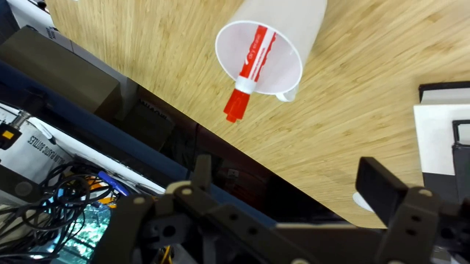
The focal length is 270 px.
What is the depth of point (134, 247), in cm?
8.4
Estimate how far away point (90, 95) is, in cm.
70.6
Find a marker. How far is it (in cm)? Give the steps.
Location: (265, 36)
Edge pixels: (240, 71), (258, 78)
Apparent size = sqrt((258 - 240)**2 + (78 - 71)**2) = 19 px
True size ~ 1.6 cm
Depth = focal length * true size / apparent size = 270 * 1.6 / 19 = 22.7 cm
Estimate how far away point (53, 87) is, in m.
0.68
